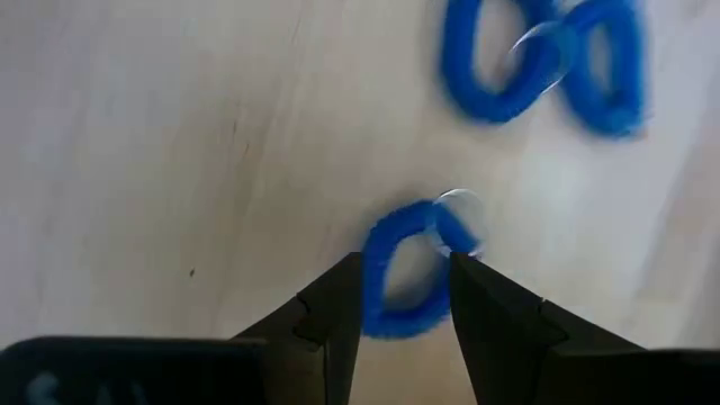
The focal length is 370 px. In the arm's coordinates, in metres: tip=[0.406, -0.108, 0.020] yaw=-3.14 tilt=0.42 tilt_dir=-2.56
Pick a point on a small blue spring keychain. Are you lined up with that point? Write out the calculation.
Small blue spring keychain: pixel (396, 275)
Going straight down, the gripper lands at: (379, 259)
Offset right in the picture ~ 0.010 m
Offset up in the picture ~ -0.009 m
Picture right, in the arm's axes = (cos(yaw), sin(yaw)) = (cos(-3.14), sin(-3.14)) = (-1.000, -0.002)
Picture up, in the arm's axes = (-sin(yaw), cos(yaw)) = (0.002, -1.000)
Move = offset right * picture right + offset up * picture up = 0.010 * (-1.000, -0.002) + (-0.009) * (0.002, -1.000) = (-0.010, 0.009) m
Goal = tip + move = (0.406, -0.108) + (-0.010, 0.009) = (0.396, -0.099) m
Distance to move = sqrt((-0.010)**2 + 0.009**2) = 0.013 m
Lined up (within 0.02 m)? 0.013 < 0.02, so yes
